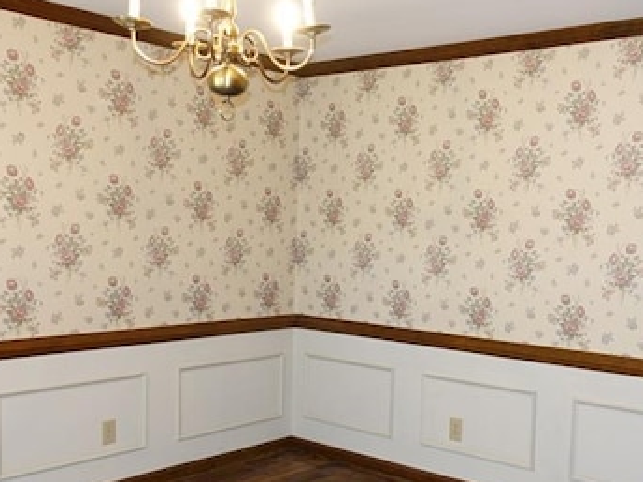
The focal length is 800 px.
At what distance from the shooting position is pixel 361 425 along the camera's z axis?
4.82 metres

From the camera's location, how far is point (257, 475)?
4.59 meters

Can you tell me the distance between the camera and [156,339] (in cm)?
438

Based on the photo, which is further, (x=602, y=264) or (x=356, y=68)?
(x=356, y=68)

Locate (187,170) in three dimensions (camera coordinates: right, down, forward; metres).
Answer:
(-0.74, -0.39, 4.53)

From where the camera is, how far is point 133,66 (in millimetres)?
4260

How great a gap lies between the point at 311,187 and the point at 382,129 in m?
0.66

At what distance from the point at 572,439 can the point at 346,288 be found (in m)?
1.70

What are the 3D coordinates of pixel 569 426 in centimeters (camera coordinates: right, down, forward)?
(124, 93, 389)

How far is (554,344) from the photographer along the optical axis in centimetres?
397

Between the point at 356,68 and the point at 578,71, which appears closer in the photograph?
the point at 578,71

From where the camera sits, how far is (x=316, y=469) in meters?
4.71

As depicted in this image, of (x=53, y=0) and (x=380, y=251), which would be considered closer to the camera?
(x=53, y=0)

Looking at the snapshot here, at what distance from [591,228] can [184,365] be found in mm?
2335

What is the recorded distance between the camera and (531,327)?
4067 mm

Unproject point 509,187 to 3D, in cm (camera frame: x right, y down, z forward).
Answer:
(99, -28, 417)

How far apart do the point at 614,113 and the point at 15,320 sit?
3.00 m

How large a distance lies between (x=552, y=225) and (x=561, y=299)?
0.38 meters

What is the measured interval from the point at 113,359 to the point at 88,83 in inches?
55.1

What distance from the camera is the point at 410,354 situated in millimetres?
4603

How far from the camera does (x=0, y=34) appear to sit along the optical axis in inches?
148
